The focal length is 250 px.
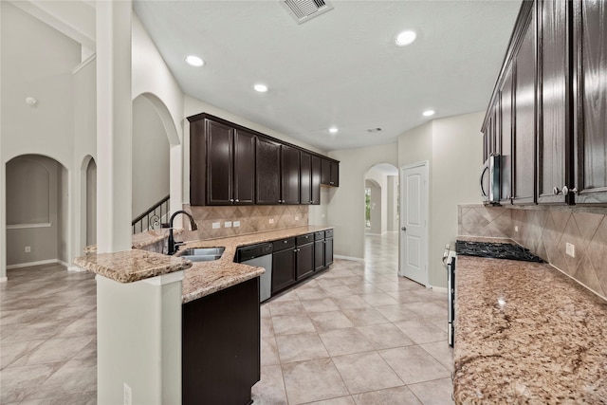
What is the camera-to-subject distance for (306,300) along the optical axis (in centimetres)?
362

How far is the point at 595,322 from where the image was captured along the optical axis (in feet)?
3.20

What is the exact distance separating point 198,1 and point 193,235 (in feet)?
7.98

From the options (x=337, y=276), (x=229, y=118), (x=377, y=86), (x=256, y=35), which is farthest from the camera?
(x=337, y=276)

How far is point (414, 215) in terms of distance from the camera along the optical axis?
14.8 ft

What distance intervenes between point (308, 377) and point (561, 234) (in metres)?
2.12

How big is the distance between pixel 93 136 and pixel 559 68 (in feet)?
20.8

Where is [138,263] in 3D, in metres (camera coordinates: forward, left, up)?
(1.14, 0.75, -0.28)

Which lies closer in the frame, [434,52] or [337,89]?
[434,52]

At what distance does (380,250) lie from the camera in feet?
24.4

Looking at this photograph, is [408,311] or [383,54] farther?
[408,311]

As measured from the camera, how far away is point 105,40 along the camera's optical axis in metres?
1.43

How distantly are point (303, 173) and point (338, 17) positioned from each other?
319 cm

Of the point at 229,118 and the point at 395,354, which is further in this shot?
the point at 229,118

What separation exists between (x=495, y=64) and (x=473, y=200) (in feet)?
6.51

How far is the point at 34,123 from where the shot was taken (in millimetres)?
4543

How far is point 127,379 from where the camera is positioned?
1267mm

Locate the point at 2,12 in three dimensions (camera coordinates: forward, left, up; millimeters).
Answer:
(4203, 5047, 3179)

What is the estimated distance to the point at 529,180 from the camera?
1.25 metres

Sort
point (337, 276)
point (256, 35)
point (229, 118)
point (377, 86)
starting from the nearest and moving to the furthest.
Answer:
point (256, 35), point (377, 86), point (229, 118), point (337, 276)

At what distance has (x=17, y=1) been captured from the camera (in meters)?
2.79

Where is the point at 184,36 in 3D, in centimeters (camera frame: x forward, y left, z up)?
(209, 99, 138)

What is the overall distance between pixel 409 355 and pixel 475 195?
8.63 feet
